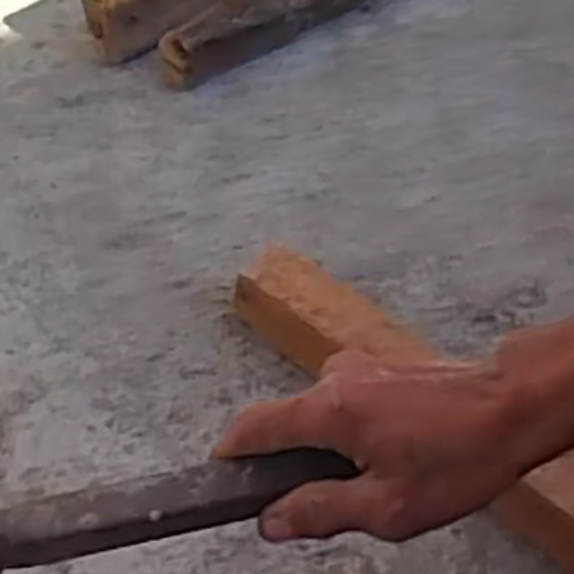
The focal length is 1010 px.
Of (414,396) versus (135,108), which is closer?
(414,396)

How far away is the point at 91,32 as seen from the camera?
92.2 centimetres

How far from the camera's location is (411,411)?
0.407 metres

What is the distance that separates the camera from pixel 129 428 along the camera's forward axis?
677mm

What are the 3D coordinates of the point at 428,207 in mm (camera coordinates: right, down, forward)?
(114, -65, 818)

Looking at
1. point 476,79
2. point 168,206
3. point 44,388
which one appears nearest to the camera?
point 44,388

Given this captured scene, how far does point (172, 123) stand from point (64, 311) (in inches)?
8.34

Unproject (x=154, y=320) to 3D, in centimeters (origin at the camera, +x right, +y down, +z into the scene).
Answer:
(-9.5, 2.4, 73.1)

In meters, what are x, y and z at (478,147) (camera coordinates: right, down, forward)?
(0.164, -0.121, 0.864)

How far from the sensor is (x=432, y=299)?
0.757 m

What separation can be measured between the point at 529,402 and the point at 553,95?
0.570 m

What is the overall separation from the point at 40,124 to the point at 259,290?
0.282m

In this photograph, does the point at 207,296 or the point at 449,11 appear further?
the point at 449,11

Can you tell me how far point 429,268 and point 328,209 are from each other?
3.73 inches

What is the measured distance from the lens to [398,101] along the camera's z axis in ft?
2.927

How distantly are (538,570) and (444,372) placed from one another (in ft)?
0.860

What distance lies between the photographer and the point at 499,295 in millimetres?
763

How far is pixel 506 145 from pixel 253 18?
249 millimetres

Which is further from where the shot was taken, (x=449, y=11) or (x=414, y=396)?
(x=449, y=11)

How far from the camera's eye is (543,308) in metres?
0.757

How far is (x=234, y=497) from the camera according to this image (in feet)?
1.387

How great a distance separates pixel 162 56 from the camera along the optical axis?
2.870 feet

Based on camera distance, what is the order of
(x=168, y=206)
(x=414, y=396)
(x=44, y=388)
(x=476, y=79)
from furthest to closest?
(x=476, y=79) → (x=168, y=206) → (x=44, y=388) → (x=414, y=396)
